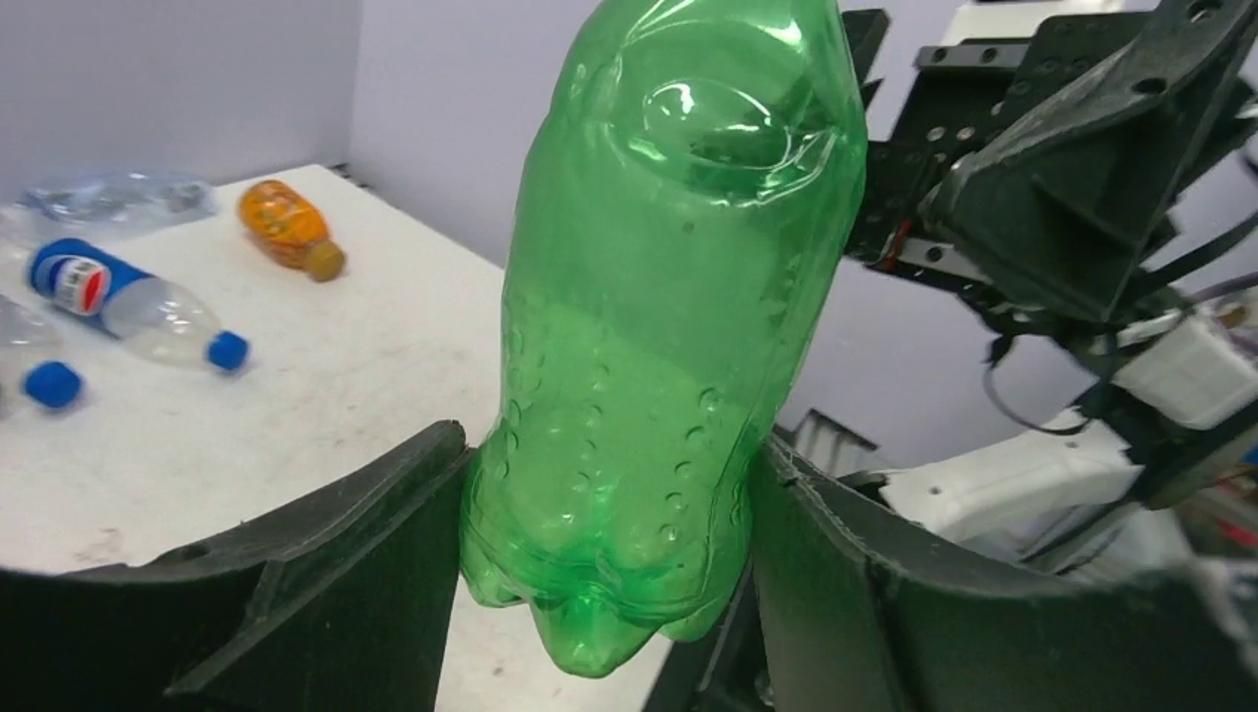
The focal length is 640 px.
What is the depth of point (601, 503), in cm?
11.2
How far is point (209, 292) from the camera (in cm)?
61.6
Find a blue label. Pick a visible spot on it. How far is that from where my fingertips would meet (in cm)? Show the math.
Where the fingertips would meet: pixel (603, 437), depth ~ 14.9 cm
Blue label: pixel (76, 275), depth ~ 50.9 cm
Ahead = object depth - fingertip depth = 50.9 - 14.9 = 36.0 cm
Right of the fingertips ~ -43.6 cm
Down from the fingertips ~ -8.8 cm
Straight-line distance = sqrt(ahead**2 + right**2 + down**2) = sqrt(36.0**2 + (-43.6)**2 + (-8.8)**2) = 57.2 cm
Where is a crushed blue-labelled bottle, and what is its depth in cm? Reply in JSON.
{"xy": [107, 206], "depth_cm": 62.0}
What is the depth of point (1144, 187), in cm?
18.3
